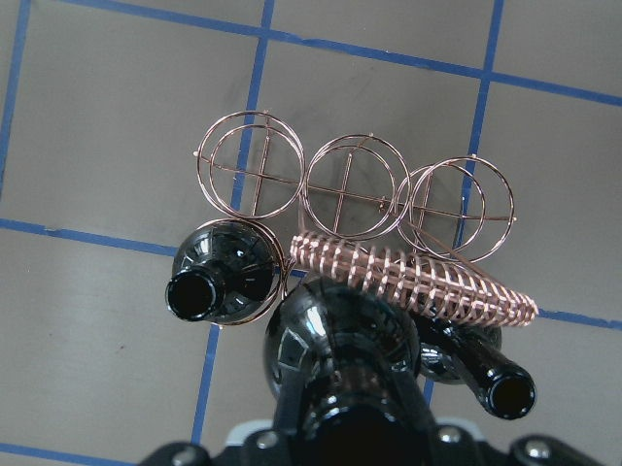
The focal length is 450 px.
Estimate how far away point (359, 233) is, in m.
0.466
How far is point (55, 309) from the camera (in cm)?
46.7
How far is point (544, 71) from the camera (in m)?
0.469
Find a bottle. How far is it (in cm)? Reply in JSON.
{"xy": [221, 283], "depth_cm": 22.3}
